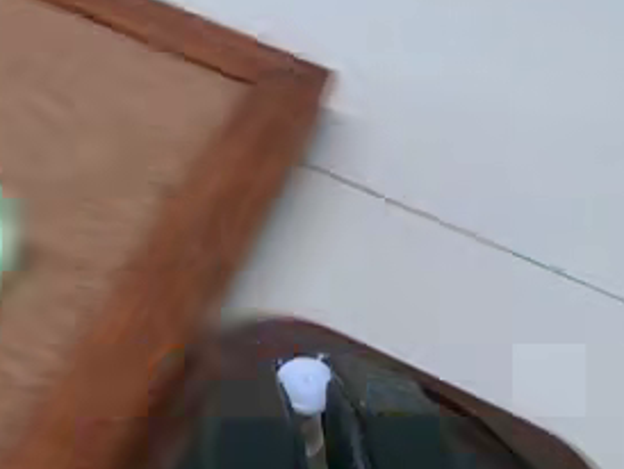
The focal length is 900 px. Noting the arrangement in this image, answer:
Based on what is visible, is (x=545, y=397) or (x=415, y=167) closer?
(x=545, y=397)

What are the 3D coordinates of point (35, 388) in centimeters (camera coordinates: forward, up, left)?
(15.3, -2.7, 4.9)

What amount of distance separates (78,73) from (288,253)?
0.068m

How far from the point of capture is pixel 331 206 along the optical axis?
8.75 inches

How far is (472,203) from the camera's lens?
239 mm

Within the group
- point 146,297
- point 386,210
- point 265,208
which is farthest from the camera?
point 386,210

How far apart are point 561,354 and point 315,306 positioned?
59 mm

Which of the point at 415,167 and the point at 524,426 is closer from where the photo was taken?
the point at 524,426

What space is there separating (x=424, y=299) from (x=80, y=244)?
0.262 feet

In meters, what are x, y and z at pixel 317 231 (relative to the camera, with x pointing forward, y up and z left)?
(0.215, 0.001, -0.001)

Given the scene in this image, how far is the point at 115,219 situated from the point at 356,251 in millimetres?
59

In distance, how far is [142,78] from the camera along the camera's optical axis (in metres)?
0.223

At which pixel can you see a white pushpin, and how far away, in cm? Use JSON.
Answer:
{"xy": [301, 379], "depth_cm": 9.2}

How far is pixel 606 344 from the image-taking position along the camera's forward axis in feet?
0.717

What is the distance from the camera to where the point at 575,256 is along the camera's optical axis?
0.238 m

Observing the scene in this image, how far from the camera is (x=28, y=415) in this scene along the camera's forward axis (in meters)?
0.149

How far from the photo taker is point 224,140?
21.3 cm

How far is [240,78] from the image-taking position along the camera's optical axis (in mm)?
232
